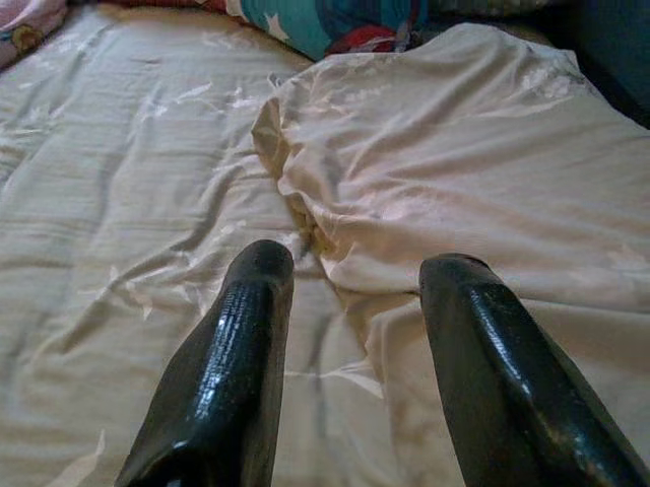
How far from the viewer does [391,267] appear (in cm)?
32.6

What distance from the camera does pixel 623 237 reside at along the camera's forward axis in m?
0.319

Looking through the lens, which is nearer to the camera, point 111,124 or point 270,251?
point 270,251

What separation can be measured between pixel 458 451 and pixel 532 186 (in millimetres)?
345

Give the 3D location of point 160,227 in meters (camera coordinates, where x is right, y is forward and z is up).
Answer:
(-0.203, 0.493, 0.018)

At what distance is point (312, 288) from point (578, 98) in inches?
14.19

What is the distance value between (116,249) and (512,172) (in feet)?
1.410

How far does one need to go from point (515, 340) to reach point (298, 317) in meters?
0.356

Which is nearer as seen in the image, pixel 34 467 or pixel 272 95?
pixel 34 467

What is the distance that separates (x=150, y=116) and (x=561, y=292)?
62.1cm

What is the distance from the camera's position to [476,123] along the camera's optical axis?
0.444 metres

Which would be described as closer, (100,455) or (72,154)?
(100,455)

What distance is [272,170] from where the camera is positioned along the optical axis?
0.553 m

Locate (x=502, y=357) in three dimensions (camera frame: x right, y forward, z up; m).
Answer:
(0.026, 0.062, -0.017)

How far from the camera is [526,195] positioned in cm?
36.3

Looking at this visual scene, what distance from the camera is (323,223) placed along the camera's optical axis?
15.36 inches

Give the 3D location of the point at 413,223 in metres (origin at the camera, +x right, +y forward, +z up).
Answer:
(0.070, 0.344, 0.016)

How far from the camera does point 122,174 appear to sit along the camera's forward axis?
0.559m

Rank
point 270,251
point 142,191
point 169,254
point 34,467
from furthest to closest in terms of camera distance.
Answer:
point 142,191 → point 169,254 → point 34,467 → point 270,251

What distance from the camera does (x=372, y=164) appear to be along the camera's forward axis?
0.414 meters

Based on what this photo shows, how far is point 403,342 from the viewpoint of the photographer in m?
0.298

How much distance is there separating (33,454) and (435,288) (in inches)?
14.84

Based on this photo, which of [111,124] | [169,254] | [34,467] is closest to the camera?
[34,467]
